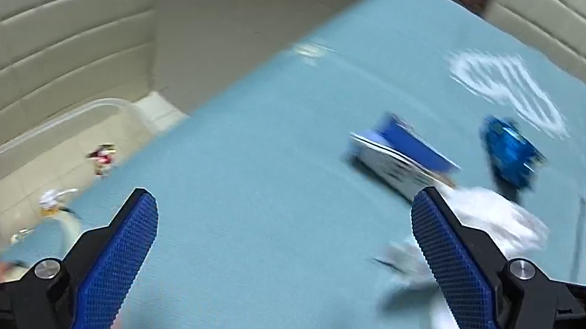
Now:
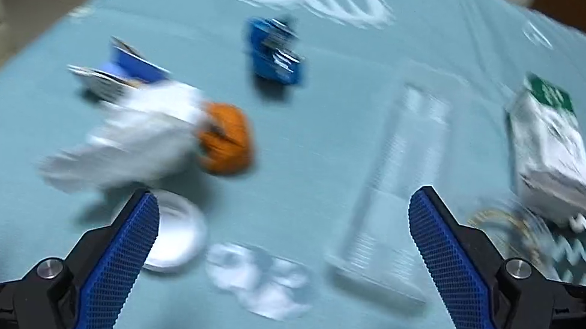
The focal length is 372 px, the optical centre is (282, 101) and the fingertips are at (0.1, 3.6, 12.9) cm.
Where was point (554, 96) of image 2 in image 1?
out of view
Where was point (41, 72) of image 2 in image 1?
[293, 119]
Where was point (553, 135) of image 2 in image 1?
out of view
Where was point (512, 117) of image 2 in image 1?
out of view
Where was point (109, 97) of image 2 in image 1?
[395, 179]
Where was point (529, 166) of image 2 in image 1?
out of view
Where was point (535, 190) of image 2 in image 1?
out of view
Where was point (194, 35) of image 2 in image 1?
[436, 116]
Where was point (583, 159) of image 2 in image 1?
out of view
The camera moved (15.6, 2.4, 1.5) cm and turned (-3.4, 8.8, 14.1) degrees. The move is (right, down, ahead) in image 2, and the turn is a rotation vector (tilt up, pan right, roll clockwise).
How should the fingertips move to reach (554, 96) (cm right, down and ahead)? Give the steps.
Match in image 1: out of view, so can't triangulate
Depth by eye ≈ 22.9 cm
Right of the camera ≈ 20.8 cm
Down from the camera ≈ -0.4 cm
From the fingertips = (right, down, depth) - fingertips = (20.8, -0.4, 22.9) - (0.1, 3.6, 12.9) = (20.7, -4.0, 10.0) cm
Would the fingertips close on that exact spot? no
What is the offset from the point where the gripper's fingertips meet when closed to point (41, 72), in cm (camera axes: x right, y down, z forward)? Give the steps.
Match in image 1: (293, 119)
Lens distortion: too large to triangulate
Depth by eye ≈ 24.8 cm
Right of the camera ≈ -19.1 cm
Down from the camera ≈ -2.2 cm
From the fingertips = (right, down, depth) - fingertips = (-19.1, -2.2, 24.8) - (0.1, 3.6, 12.9) = (-19.2, -5.8, 11.9) cm
Would the fingertips close on that exact spot? no
